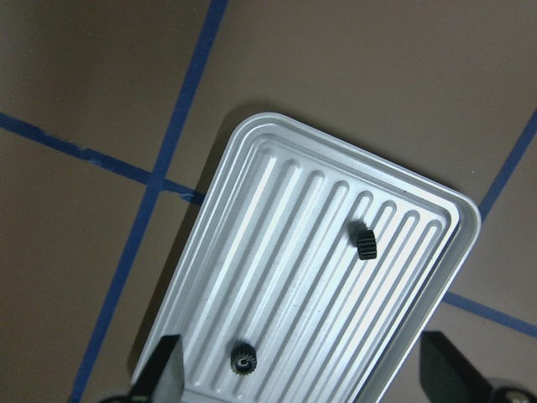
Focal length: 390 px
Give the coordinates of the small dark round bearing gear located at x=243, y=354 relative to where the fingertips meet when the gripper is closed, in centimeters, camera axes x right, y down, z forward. [-3.3, 6.5, 15.2]
